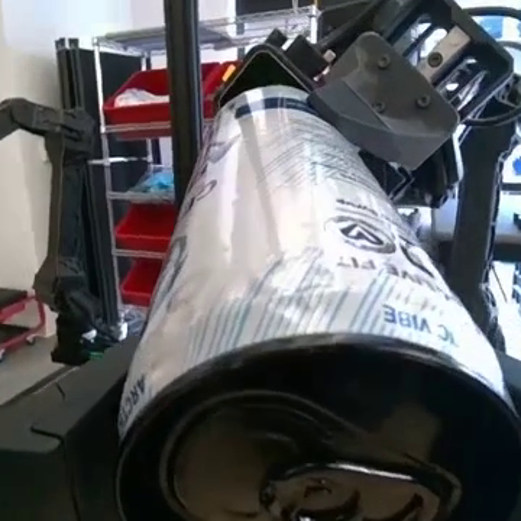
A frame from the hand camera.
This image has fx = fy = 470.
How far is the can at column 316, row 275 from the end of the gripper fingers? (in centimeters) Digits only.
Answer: 4.4
